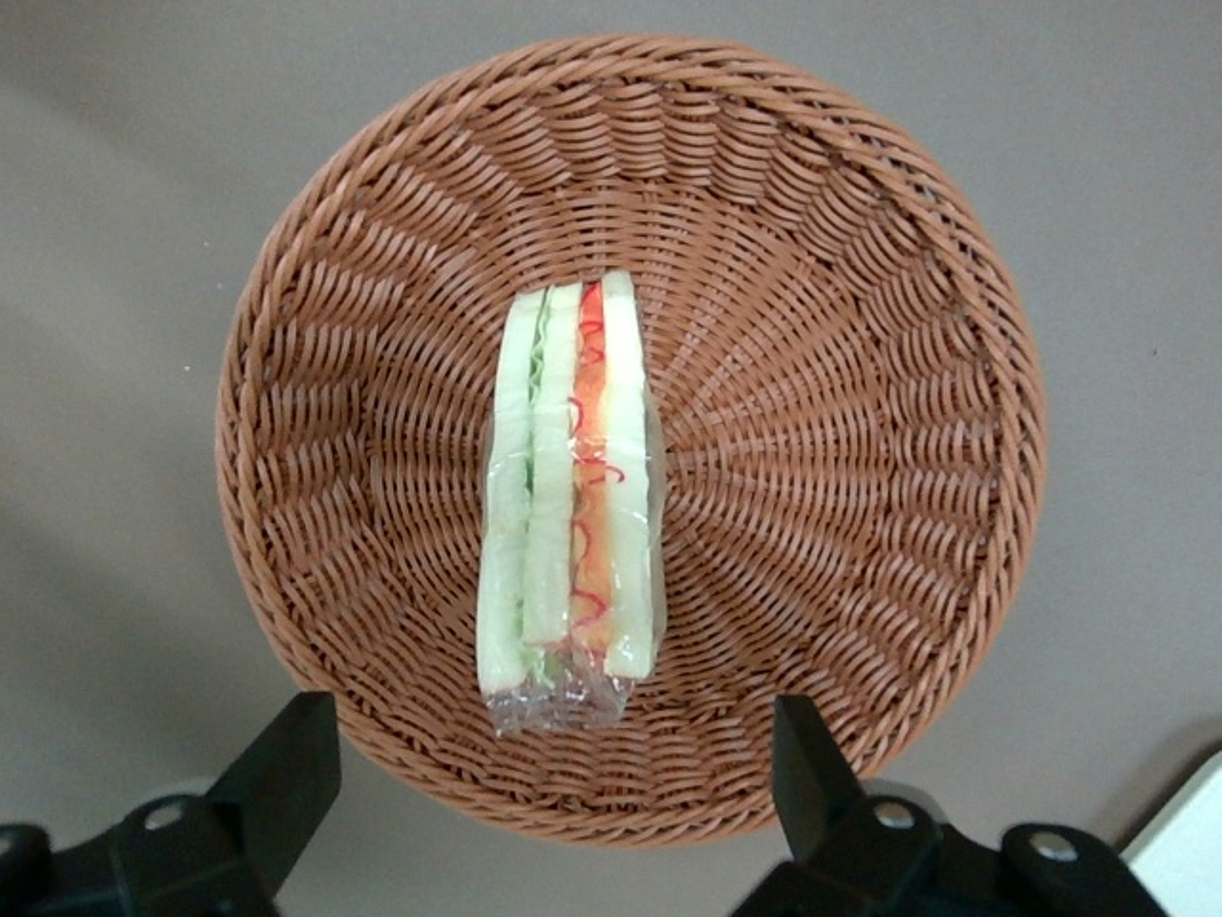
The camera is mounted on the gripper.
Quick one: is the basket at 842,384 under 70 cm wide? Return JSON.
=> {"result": true}
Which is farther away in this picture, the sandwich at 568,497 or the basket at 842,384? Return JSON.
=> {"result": "basket"}
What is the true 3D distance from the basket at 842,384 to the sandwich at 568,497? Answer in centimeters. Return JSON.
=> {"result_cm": 13.3}
